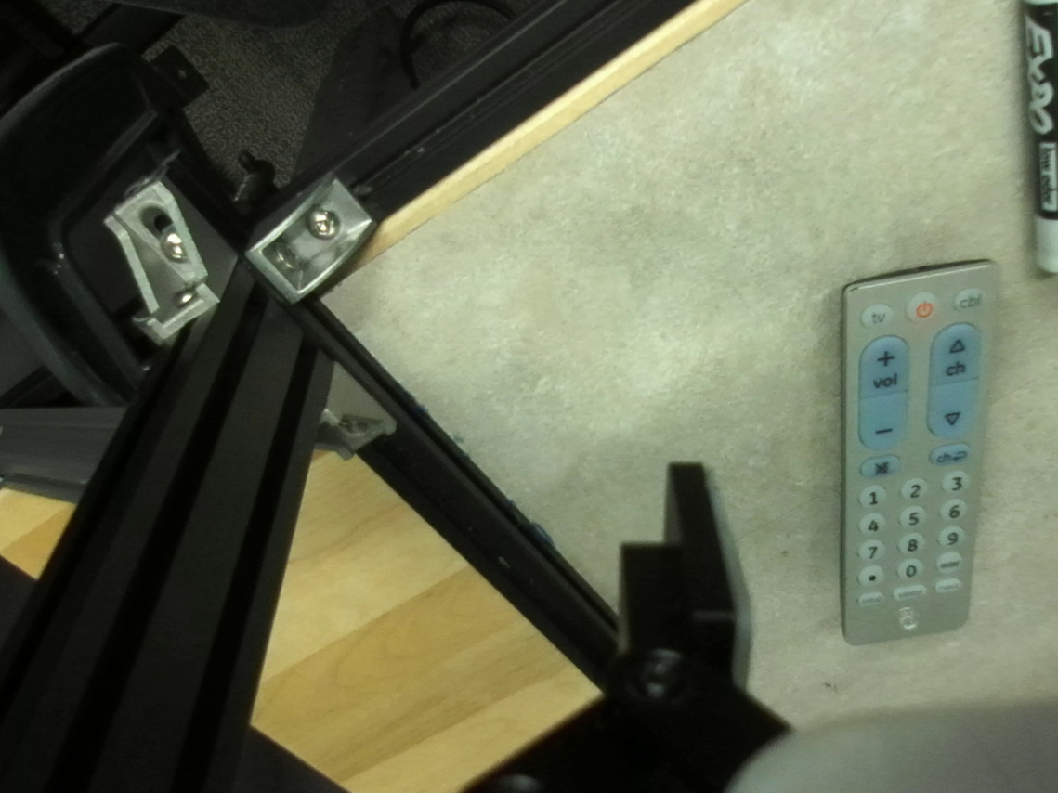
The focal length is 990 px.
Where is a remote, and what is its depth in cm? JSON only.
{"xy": [918, 314], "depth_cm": 30.7}
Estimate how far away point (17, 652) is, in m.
0.161
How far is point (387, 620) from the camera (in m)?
0.392
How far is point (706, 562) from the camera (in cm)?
12.1
